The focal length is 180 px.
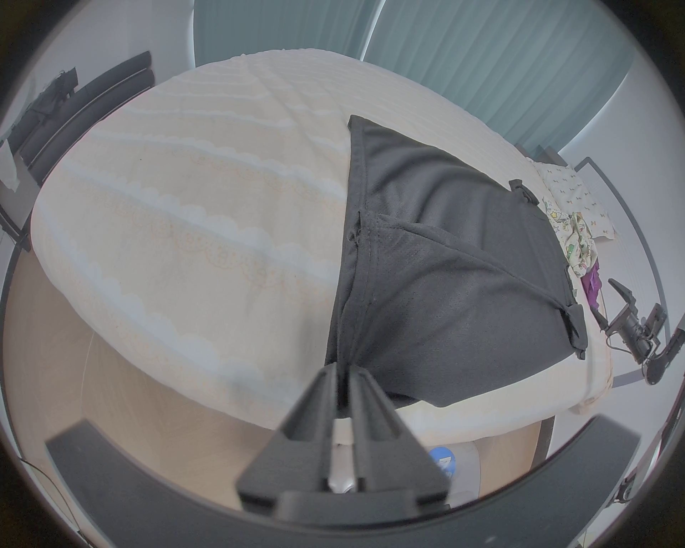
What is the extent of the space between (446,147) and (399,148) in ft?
0.552

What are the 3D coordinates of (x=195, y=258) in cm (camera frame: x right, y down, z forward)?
(-9.5, -1.0, 10.1)

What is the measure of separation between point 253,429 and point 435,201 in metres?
0.252

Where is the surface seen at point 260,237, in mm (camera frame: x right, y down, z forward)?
(-54, -24, 119)

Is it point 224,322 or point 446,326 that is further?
point 446,326

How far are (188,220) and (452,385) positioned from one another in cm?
22.3

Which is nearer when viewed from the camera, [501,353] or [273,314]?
[273,314]

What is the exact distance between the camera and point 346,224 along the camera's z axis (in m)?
0.139

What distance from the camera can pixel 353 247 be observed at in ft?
0.413

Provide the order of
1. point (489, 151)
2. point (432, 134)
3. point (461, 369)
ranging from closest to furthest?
point (461, 369), point (432, 134), point (489, 151)

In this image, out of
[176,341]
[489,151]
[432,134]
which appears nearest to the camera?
[176,341]

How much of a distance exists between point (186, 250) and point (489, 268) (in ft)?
0.817

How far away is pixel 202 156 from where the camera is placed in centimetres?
13.4

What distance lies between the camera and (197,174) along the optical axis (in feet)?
0.410

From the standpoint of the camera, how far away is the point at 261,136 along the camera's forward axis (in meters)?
0.163

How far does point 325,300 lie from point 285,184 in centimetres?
10.3

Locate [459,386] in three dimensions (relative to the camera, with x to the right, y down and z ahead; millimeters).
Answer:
(85, 81, 107)

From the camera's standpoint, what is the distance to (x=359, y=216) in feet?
0.455

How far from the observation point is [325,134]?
190 mm

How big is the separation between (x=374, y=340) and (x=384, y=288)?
3.3 cm

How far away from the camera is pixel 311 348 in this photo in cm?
10.1

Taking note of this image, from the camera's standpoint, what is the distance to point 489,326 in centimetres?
13.0

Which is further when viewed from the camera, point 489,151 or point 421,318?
point 489,151
